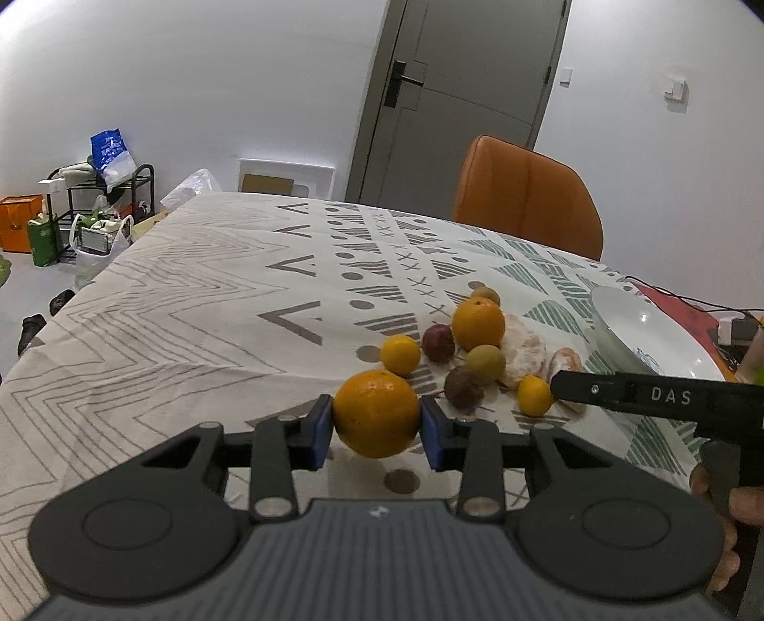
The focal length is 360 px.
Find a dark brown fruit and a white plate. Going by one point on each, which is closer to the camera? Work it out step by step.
Dark brown fruit: at (439, 347), depth ≈ 23.5 cm
White plate: at (638, 337), depth ≈ 34.3 cm
Compare the depths: 23.5 < 34.3
Closer to the camera: dark brown fruit
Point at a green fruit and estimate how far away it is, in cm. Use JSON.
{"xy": [486, 361], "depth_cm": 22.4}
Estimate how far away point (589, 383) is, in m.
0.17
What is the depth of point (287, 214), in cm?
41.4
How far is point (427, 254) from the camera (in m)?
0.37
